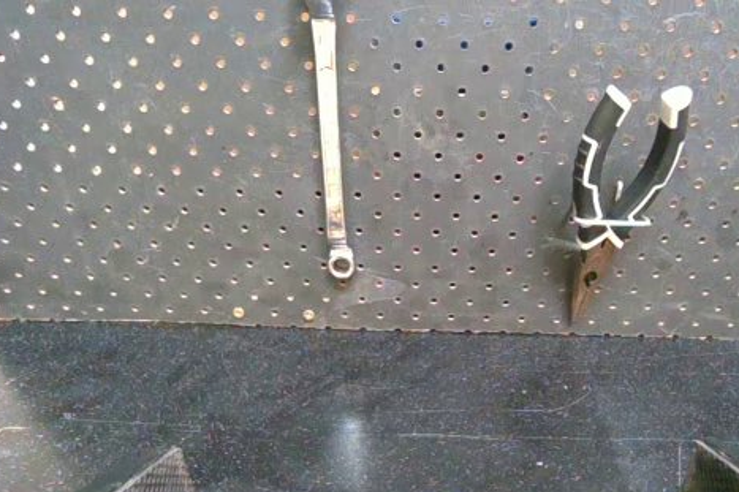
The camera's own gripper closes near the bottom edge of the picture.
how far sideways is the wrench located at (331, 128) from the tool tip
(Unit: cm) left 7.3
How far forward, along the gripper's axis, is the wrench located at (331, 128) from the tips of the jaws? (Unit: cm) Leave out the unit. 25.0
